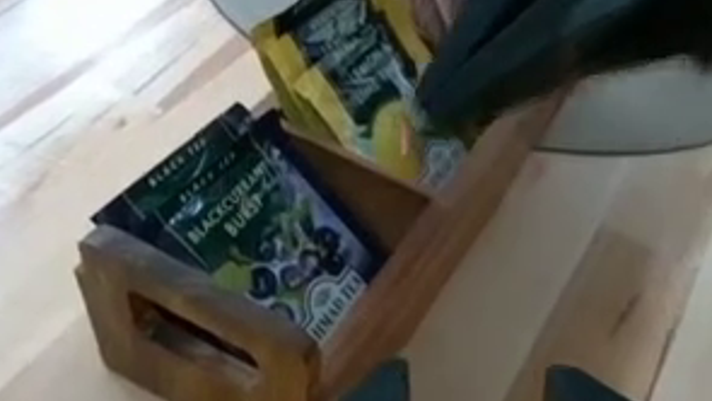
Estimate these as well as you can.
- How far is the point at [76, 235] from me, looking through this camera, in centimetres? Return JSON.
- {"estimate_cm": 29.1}
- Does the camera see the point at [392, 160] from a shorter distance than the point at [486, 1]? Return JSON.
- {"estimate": false}
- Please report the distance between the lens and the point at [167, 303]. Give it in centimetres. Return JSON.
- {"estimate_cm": 21.1}
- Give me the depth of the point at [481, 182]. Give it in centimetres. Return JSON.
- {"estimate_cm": 27.8}
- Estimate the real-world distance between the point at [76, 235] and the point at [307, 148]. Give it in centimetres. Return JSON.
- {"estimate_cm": 9.3}
